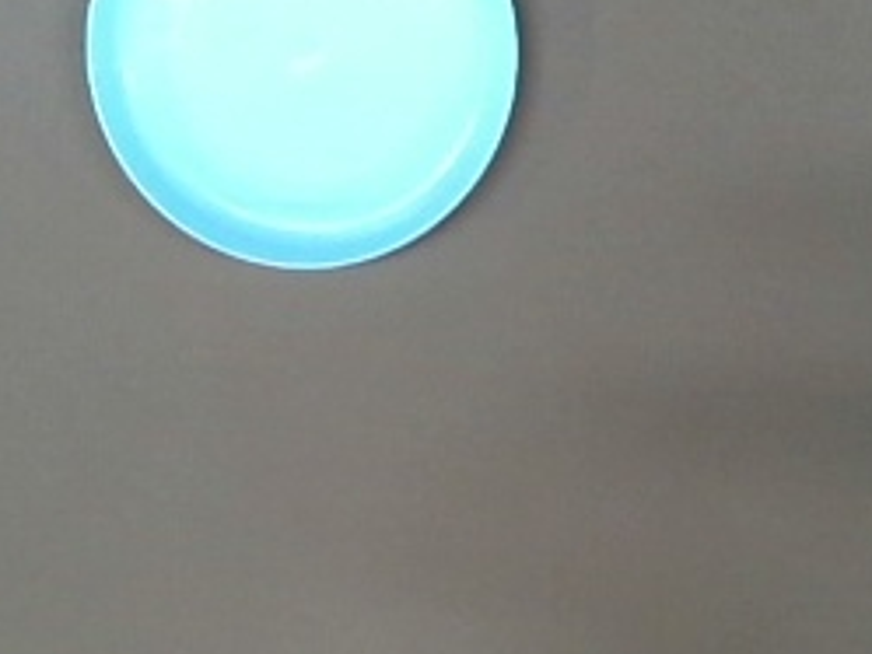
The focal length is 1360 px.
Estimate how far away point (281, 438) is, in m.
0.632
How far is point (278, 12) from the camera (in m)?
0.589
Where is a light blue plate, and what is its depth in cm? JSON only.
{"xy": [306, 36], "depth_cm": 59.1}
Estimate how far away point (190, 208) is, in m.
0.603
